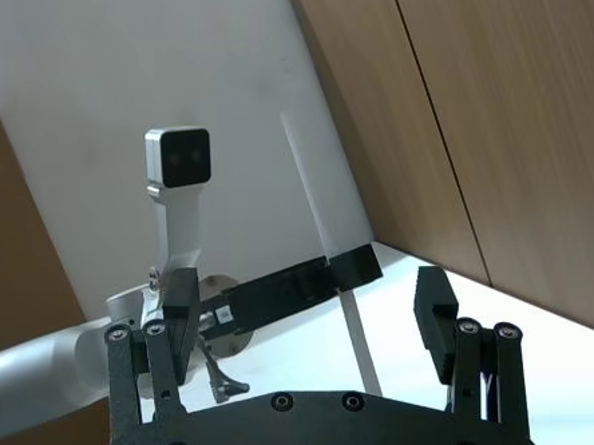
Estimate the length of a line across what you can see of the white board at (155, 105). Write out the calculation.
Actual size ≈ 52.9 cm
Edges: (16, 154), (306, 53)
Size in the image = √((306 - 16)² + (154 - 53)²) = 307 px
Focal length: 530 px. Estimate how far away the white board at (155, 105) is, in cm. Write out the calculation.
Distance = focal length × actual size / size in the image = 530 × 52.9 / 307 = 91.3 cm
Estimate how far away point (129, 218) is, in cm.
89.5
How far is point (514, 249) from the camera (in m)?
0.591
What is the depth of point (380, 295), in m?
0.771
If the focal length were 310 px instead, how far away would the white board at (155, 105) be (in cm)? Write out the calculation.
Distance = focal length × actual size / size in the image = 310 × 52.9 / 307 = 53.4 cm
